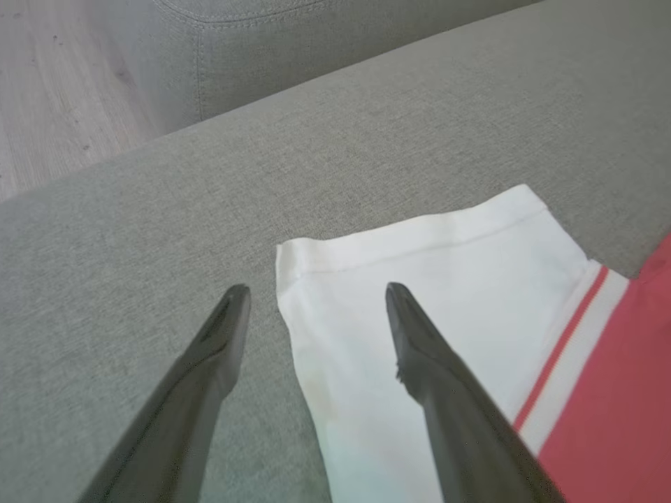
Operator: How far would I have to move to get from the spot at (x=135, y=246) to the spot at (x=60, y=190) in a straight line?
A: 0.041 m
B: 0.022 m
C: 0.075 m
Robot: C
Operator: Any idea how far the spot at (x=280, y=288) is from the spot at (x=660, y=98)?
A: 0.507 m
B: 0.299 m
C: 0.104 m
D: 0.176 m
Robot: B
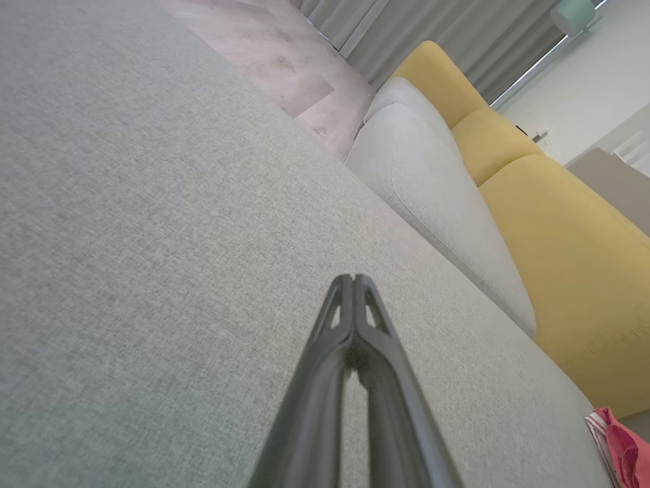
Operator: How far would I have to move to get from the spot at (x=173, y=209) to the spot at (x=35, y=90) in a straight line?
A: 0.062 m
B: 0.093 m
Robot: B
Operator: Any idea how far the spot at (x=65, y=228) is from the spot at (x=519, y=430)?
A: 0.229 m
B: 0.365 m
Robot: B
